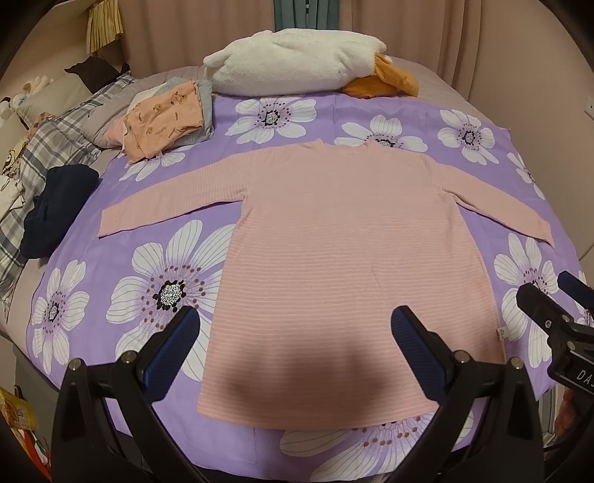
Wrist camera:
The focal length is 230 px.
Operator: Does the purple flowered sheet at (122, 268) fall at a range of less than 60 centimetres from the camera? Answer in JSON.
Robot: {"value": true}
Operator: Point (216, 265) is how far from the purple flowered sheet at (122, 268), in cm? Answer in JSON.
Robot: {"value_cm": 18.0}
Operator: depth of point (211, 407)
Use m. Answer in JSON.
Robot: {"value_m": 0.181}
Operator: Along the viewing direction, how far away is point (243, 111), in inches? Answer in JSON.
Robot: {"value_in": 21.5}
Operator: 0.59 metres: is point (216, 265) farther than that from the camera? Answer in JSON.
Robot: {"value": false}
